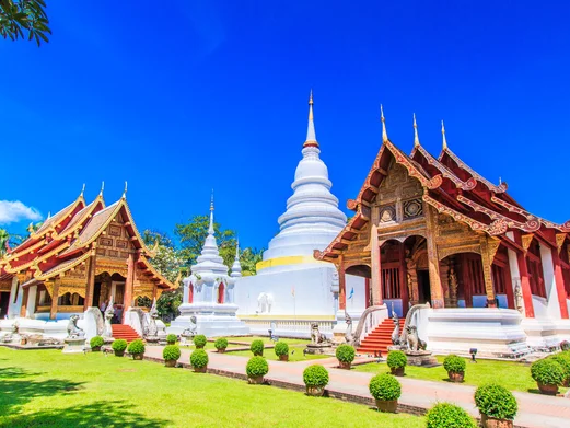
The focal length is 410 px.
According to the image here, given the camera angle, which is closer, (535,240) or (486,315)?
(486,315)

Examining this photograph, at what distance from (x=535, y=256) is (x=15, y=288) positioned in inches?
966

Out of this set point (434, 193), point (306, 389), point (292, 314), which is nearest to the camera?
point (306, 389)

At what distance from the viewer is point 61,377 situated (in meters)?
9.81

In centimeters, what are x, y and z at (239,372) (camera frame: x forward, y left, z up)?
(1009, 113, -389)

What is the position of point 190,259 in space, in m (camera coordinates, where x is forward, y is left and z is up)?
(45.83, 10.52, -5.12)

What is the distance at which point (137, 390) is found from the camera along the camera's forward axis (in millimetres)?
8154

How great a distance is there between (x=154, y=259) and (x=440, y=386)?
36.2m

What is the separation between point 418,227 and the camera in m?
15.8

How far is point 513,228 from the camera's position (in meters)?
14.4

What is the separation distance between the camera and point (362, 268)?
19213 mm

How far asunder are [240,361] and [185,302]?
14.9 meters

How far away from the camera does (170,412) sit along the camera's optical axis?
6390 mm

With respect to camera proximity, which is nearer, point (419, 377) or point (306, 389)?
point (306, 389)

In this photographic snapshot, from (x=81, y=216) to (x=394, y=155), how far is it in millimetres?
17101

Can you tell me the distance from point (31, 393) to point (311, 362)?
7.68 meters

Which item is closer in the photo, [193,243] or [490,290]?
[490,290]

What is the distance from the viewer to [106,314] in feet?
59.6

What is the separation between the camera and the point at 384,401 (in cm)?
662

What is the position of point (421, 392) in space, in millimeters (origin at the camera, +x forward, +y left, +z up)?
(8008, -2629, -3432)

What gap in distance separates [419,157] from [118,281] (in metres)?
16.8

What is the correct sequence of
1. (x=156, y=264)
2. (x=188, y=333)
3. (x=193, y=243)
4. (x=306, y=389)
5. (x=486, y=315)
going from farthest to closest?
(x=193, y=243), (x=156, y=264), (x=188, y=333), (x=486, y=315), (x=306, y=389)

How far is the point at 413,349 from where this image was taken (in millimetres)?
11955
